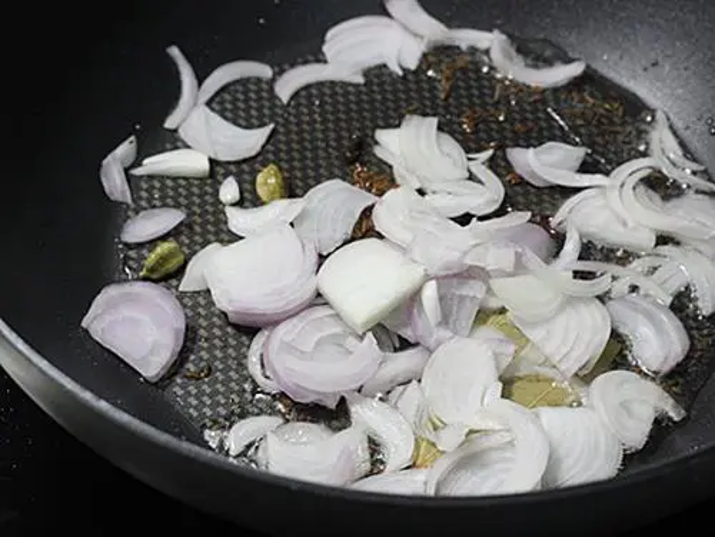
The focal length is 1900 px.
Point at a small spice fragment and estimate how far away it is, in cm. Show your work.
Location: (163, 261)
Edge pixels: (139, 277), (180, 247)
Span in the image = sqrt((180 - 139)**2 + (277 - 247)**2) = 51 px
Real span ~ 1.6 cm
Depth = focal length * real span / span in the image = 1900 * 1.6 / 51 = 59.6 cm
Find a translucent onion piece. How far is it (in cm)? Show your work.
Location: (319, 357)
Edge pixels: (265, 352), (379, 363)
Span in the image = sqrt((379 - 265)**2 + (363 - 352)**2) = 115 px
Real span ~ 3.4 cm
Depth = focal length * real span / span in the image = 1900 * 3.4 / 115 = 56.2 cm
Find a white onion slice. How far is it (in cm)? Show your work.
Location: (263, 277)
Edge pixels: (212, 297), (316, 258)
Span in the image = sqrt((316 - 212)**2 + (297 - 258)**2) = 111 px
Real span ~ 3.4 cm
Depth = focal length * real span / span in the image = 1900 * 3.4 / 111 = 58.2 cm
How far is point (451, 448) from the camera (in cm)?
53.0
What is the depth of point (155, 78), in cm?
64.8
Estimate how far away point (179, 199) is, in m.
0.618
